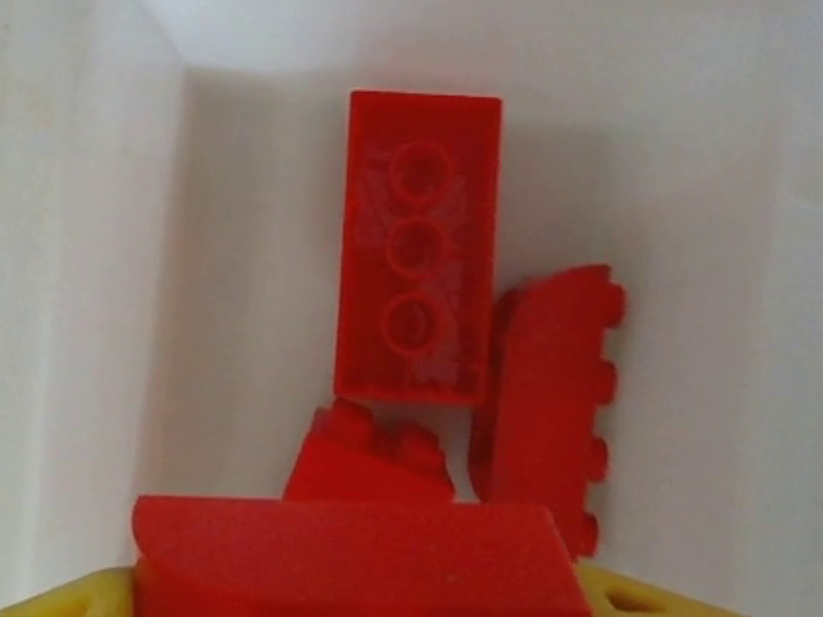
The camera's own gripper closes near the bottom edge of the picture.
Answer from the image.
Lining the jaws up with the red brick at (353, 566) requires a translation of 0.0 centimeters right and 1.9 centimeters up.
